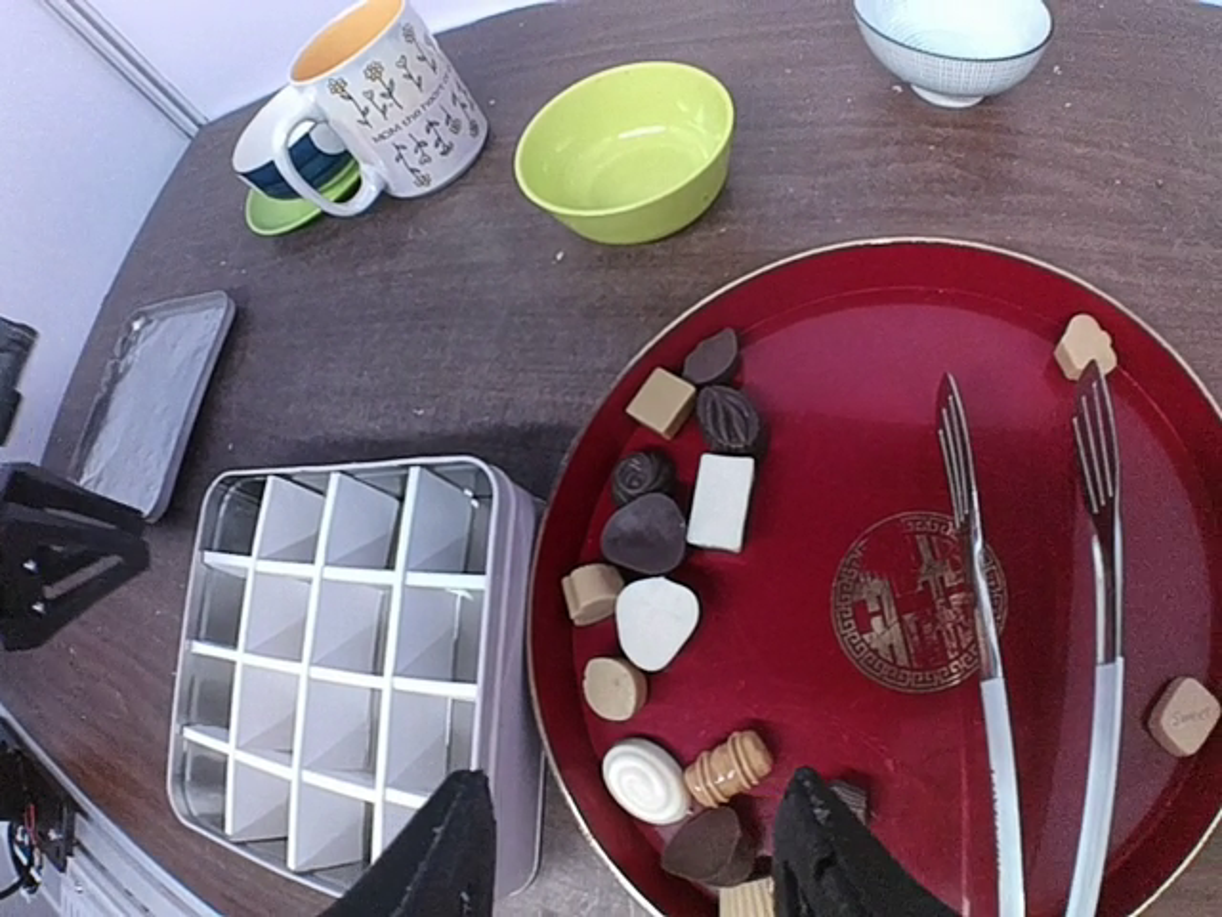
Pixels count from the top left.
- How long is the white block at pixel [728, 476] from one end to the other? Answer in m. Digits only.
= 0.037
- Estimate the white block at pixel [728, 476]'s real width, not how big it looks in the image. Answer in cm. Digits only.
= 2.2
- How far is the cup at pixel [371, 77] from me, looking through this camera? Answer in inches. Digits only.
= 12.0
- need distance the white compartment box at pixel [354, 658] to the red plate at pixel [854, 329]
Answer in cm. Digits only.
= 26.5
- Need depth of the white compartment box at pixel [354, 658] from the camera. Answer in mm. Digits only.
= 261
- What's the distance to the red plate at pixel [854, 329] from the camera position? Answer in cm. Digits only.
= 27.1
